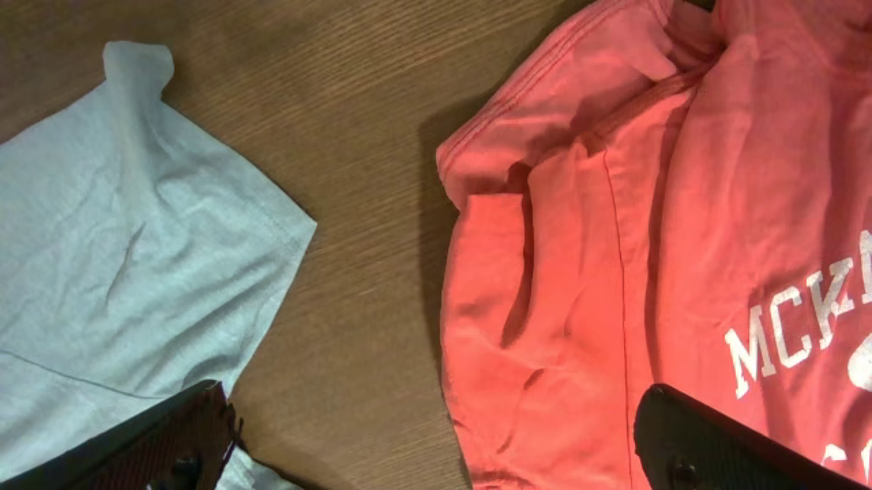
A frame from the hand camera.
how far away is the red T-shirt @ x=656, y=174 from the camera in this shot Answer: Around 23.9 cm
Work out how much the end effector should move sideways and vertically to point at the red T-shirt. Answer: Right 12.1 cm / up 0.6 cm
